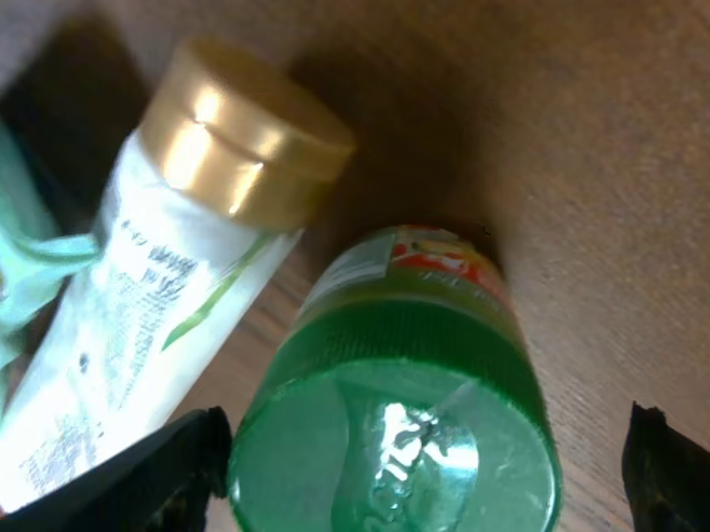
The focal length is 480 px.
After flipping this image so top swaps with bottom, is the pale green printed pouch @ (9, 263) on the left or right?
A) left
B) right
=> A
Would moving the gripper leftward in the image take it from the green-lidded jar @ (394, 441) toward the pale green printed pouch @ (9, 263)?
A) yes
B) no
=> A
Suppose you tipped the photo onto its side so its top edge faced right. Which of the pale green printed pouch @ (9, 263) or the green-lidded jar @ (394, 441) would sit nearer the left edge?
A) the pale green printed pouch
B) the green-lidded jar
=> B
